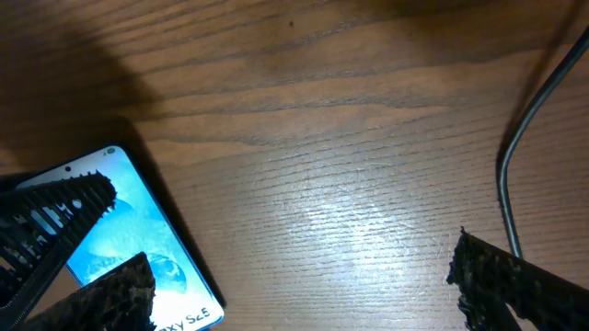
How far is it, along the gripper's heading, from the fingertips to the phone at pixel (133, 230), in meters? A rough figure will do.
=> 0.10
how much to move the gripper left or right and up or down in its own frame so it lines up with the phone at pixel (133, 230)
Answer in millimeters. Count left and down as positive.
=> (112, 59)
